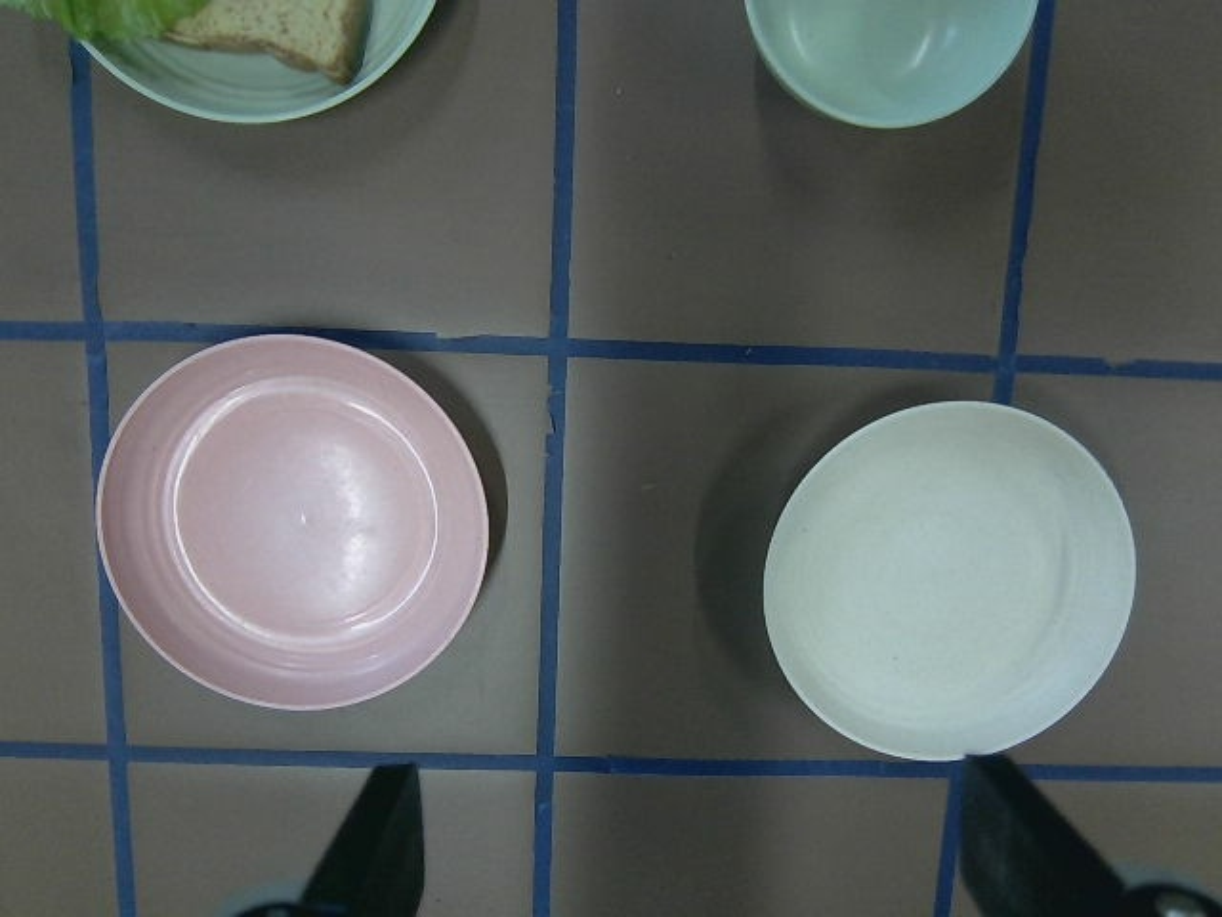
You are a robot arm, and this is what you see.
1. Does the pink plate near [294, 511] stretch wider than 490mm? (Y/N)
N.
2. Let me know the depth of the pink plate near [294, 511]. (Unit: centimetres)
48.3cm.
